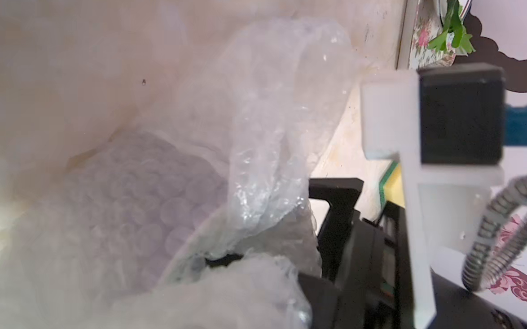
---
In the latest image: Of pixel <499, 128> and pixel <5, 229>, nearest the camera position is pixel <499, 128>.
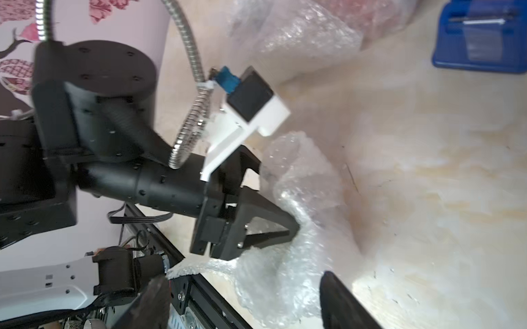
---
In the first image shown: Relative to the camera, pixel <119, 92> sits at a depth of 14.8 cm.
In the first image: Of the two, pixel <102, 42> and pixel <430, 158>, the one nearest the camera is pixel <430, 158>.
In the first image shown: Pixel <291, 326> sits 7.7 cm from the camera.
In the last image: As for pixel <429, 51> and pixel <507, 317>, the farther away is pixel <429, 51>.
